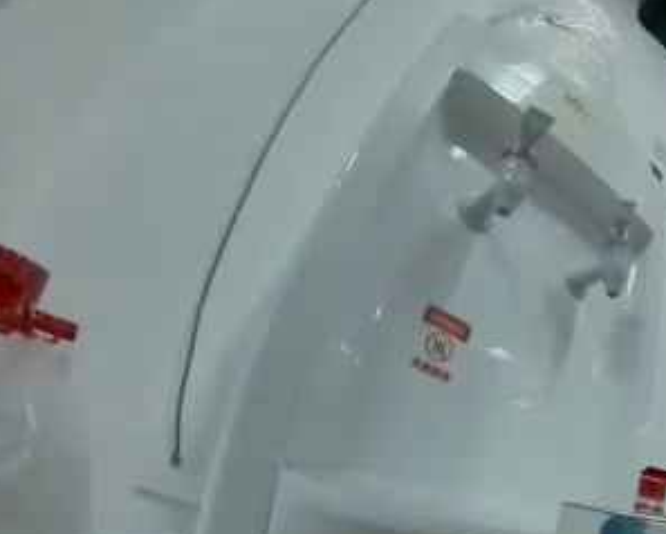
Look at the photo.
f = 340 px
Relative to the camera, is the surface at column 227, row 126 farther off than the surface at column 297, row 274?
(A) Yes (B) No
A
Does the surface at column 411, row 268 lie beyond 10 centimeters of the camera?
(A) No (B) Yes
B
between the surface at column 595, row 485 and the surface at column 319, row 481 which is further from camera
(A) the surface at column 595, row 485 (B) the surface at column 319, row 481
A
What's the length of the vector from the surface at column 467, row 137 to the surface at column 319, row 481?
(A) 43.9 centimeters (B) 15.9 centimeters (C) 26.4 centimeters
C
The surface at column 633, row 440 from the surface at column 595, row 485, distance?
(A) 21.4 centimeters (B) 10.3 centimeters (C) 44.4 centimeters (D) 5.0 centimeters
D
